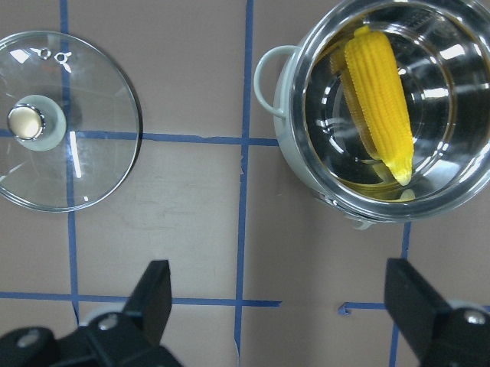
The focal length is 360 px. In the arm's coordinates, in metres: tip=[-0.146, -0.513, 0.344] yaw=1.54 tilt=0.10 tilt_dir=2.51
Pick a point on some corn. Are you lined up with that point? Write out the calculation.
Corn: at (373, 76)
Going straight down, the gripper lands at: (251, 179)
Offset right in the image ≈ 0.128 m
Offset up in the image ≈ 0.122 m
Image right, in the arm's axes = (cos(yaw), sin(yaw)) = (cos(1.54), sin(1.54)) = (0.031, 1.000)
Image up, in the arm's axes = (-sin(yaw), cos(yaw)) = (-1.000, 0.031)
Move = offset right · image right + offset up · image up = 0.128 · (0.031, 1.000) + 0.122 · (-1.000, 0.031) = (-0.118, 0.132) m
New position = tip + move = (-0.146, -0.513) + (-0.118, 0.132) = (-0.264, -0.381) m
Distance to move = √((-0.118)² + 0.132²) = 0.177 m
Lined up (within 0.02 m)? 0.177 ≥ 0.02, so no
